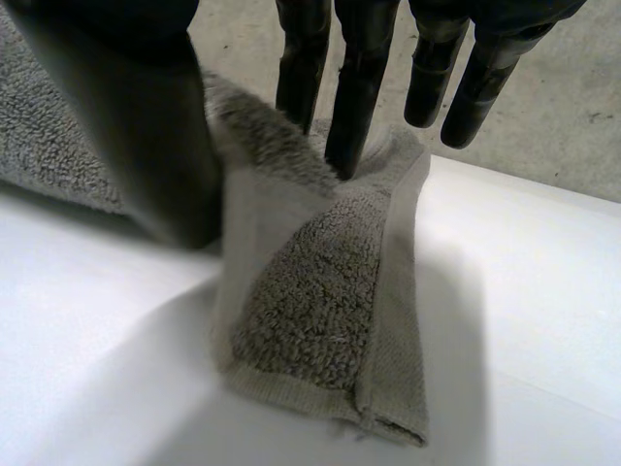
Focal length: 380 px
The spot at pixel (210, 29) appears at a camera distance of 0.734 meters.
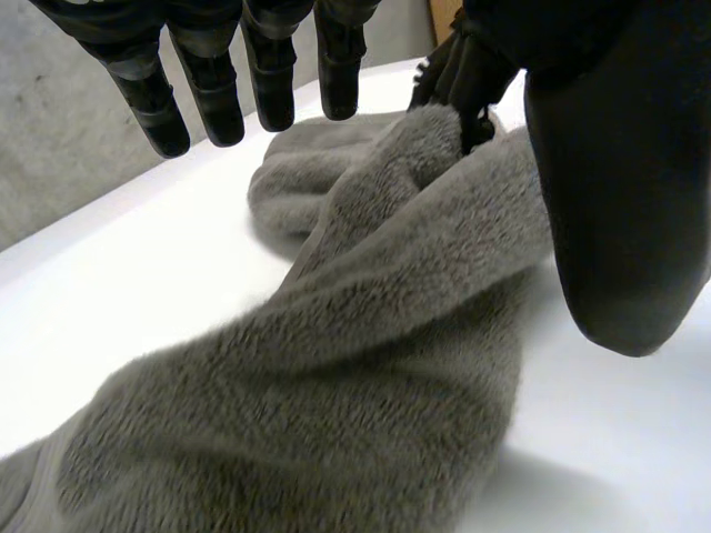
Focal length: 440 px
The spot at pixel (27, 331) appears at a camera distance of 0.338 meters.
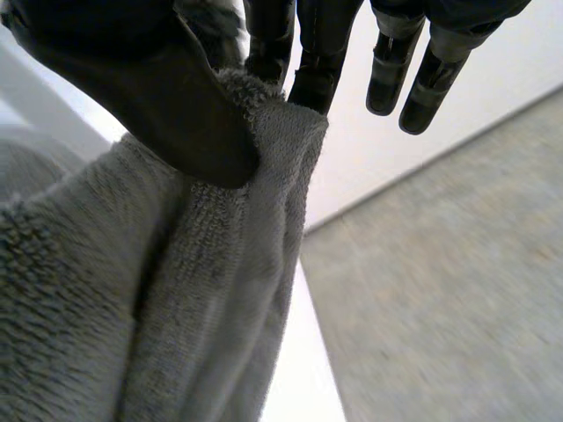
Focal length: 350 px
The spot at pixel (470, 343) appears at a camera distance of 0.536 meters.
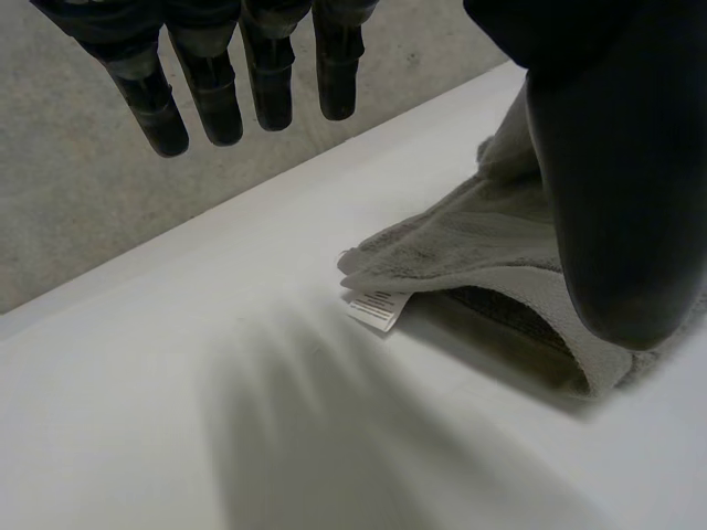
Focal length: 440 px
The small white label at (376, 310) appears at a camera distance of 0.265 meters.
